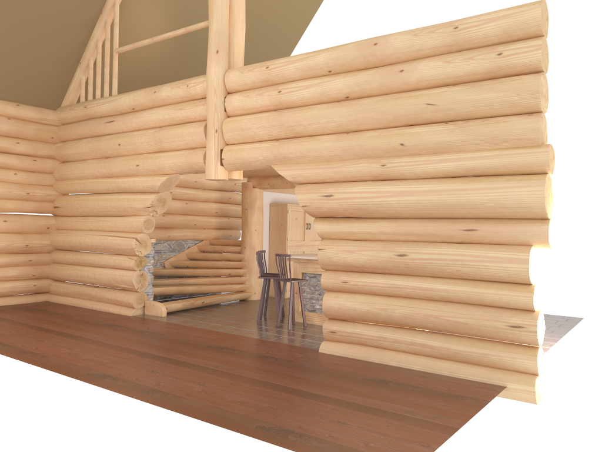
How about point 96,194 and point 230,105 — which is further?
point 96,194

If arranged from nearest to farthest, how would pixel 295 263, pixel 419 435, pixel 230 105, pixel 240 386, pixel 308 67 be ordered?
1. pixel 419 435
2. pixel 240 386
3. pixel 308 67
4. pixel 230 105
5. pixel 295 263

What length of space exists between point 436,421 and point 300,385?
1643 millimetres

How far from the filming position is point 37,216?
11883 mm

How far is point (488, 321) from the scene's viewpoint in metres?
6.21

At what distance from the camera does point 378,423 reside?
4802 mm

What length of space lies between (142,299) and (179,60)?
639cm

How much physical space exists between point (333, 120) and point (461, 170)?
205cm

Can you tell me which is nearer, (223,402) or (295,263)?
(223,402)

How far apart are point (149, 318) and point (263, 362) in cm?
392

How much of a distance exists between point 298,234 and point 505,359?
814cm

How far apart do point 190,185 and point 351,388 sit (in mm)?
8360

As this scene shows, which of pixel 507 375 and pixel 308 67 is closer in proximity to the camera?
pixel 507 375

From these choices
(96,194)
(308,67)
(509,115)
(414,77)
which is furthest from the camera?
(96,194)

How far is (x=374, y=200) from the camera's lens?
708 cm

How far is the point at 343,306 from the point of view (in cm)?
739

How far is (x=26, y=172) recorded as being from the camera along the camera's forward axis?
11562 millimetres

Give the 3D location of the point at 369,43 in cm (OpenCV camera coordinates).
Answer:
(96, -254, 728)

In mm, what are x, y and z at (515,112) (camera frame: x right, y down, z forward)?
(2570, -1354, 6236)

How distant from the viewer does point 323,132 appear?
7.80 metres

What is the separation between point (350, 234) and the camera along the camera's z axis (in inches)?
295

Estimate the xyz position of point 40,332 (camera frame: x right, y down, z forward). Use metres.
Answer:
(-4.24, 1.74, 8.49)

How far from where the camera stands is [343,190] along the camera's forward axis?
7408mm
